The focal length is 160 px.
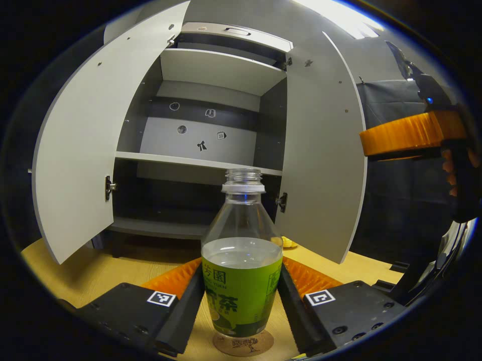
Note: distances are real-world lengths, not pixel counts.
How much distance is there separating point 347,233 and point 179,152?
649mm

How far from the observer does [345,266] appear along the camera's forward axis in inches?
16.73

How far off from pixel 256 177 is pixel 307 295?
9.4cm

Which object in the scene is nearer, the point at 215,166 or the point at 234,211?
the point at 234,211

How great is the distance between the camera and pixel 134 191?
1.769 ft

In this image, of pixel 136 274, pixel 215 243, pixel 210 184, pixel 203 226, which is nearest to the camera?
pixel 215 243

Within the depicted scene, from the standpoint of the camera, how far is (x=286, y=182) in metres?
0.444

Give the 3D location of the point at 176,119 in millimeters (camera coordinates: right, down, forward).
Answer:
(-276, -298, 606)

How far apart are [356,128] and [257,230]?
29.8 centimetres

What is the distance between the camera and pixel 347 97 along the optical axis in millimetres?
247

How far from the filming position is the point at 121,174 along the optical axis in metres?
0.387

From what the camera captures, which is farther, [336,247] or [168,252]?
[168,252]

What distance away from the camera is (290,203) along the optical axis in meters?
0.419

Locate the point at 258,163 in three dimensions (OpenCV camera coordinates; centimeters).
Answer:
(7.3, -7.8, 67.0)

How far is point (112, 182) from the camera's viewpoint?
329 millimetres

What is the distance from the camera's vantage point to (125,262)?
328 millimetres

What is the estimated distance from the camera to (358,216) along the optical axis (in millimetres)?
233

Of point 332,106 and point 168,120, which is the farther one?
point 168,120

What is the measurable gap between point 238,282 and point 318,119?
402mm

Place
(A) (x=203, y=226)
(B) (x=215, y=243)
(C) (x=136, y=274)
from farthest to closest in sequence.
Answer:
(A) (x=203, y=226), (C) (x=136, y=274), (B) (x=215, y=243)

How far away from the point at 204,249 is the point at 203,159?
1.956 ft

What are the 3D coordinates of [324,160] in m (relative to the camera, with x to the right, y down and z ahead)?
(0.186, -0.050, 0.321)

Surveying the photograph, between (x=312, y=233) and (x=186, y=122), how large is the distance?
25.64 inches
